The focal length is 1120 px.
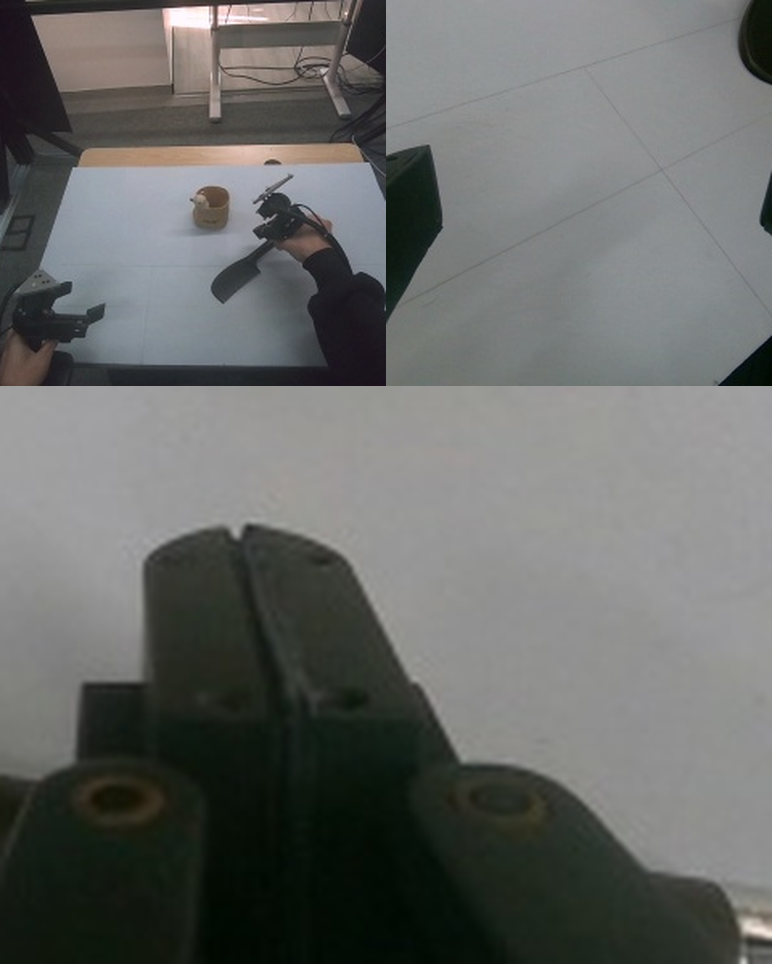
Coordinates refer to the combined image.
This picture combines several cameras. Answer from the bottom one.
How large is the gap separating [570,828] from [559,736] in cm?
8.0

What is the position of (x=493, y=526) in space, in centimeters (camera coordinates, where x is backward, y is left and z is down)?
(-15.5, -1.4, -2.0)

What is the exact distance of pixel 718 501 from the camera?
0.161 meters

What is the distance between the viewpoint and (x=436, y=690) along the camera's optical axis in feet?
0.496

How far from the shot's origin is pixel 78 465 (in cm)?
14.6

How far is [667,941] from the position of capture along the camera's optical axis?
0.065 metres

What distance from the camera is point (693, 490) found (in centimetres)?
16.1

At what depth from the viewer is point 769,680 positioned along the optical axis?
159 millimetres

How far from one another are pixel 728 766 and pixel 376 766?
3.53 inches

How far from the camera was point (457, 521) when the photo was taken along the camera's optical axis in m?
0.155

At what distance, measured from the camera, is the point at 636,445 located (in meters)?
0.160

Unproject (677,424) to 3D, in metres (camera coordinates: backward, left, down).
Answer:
(-0.161, -0.039, -0.035)

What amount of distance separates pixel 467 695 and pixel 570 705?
0.013 m

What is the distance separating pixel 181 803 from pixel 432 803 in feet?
0.053

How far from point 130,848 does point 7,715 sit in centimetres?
8.3

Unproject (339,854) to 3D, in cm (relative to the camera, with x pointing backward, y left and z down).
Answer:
(-7.9, 0.3, 1.2)

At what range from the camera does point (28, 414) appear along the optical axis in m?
0.146
